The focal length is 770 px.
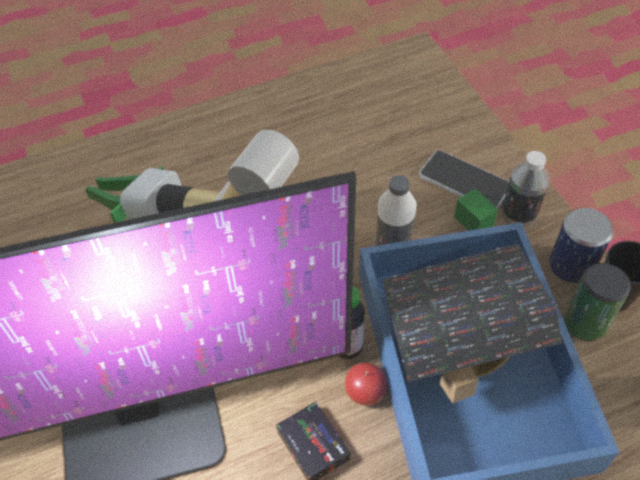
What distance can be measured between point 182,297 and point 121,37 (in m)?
2.033

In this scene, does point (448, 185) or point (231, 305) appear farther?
point (448, 185)

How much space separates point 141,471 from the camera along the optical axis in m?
1.059

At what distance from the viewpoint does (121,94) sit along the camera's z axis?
8.223ft

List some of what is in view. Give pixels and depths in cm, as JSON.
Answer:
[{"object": "block", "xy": [475, 211], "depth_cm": 126.7}, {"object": "can", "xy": [596, 301], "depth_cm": 108.8}]

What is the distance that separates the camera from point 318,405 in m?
1.094

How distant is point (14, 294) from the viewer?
0.783m

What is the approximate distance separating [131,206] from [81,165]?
347 mm

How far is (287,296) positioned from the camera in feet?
3.026

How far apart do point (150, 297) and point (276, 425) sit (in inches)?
12.81

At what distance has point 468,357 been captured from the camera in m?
1.004

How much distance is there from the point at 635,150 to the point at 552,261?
1271 mm

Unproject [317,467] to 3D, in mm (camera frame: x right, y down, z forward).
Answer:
(-3, 306, 1041)

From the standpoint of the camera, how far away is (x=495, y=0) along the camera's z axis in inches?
108.60

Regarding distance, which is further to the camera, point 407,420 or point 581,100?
point 581,100

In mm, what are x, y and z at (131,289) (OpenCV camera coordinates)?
(-202, 53, 828)

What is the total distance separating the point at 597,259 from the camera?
46.68 inches

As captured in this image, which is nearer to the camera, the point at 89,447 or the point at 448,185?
the point at 89,447
